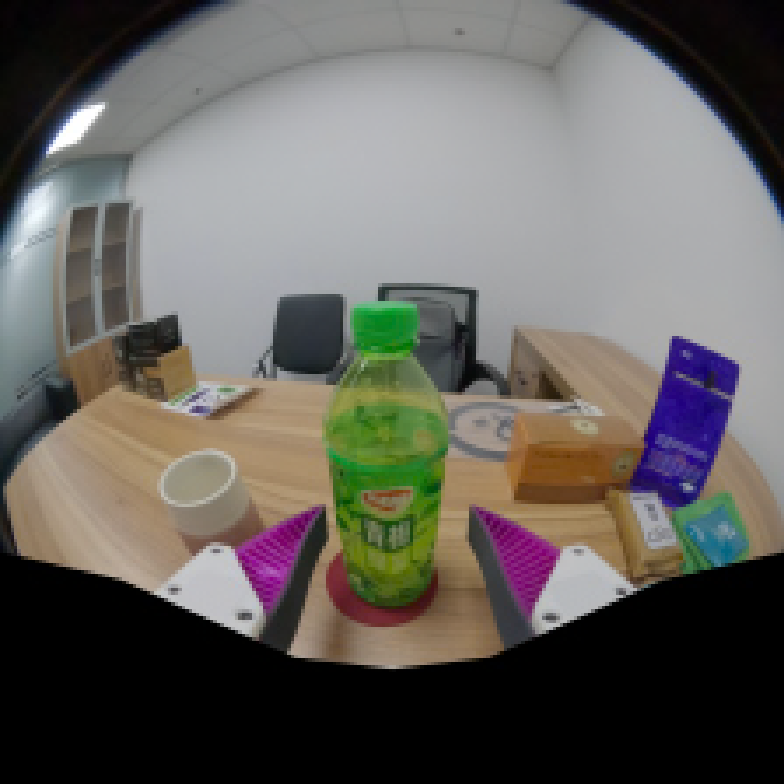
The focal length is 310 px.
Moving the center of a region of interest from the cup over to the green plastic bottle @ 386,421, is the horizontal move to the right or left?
right
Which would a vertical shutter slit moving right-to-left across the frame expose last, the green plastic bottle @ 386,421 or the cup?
the cup
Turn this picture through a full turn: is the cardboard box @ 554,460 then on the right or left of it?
right
